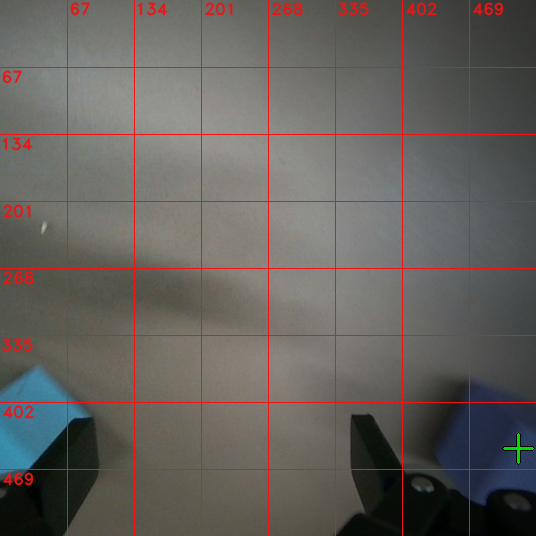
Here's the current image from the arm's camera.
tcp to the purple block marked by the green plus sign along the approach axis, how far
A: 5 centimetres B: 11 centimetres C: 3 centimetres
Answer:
A: 5 centimetres
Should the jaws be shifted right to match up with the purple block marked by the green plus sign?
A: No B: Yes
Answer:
B: Yes
